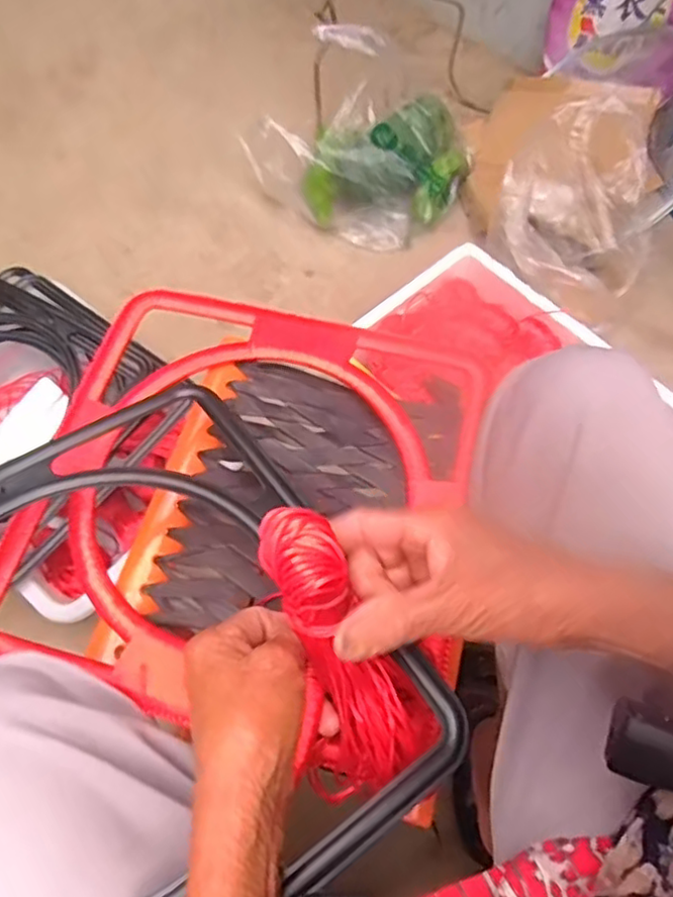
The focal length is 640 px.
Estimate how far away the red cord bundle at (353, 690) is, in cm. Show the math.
Edges: (262, 519), (397, 775)
True size ≈ 15.0 cm
Apparent size = sqrt((397 - 262)^2 + (775 - 519)^2) = 289 px
Distance = focal length * true size / apparent size = 640 * 15.0 / 289 = 33.2 cm
